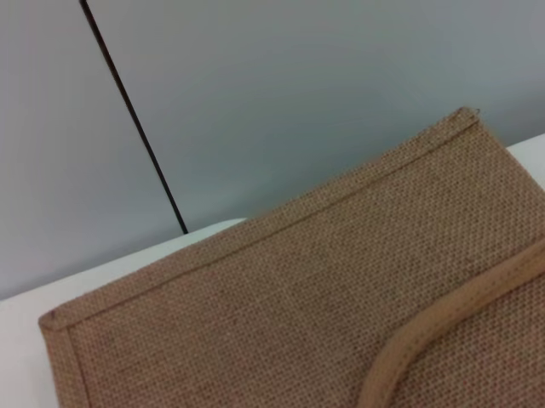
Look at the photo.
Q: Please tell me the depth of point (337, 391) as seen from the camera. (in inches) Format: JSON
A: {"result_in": 8.3}
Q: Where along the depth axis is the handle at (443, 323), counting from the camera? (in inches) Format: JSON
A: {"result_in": 8.5}
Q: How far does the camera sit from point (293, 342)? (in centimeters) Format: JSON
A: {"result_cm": 22.5}
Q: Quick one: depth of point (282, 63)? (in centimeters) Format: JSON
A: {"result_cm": 26.1}
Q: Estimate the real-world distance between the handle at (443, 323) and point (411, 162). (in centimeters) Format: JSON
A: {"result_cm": 9.2}
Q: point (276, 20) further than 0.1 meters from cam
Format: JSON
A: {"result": true}
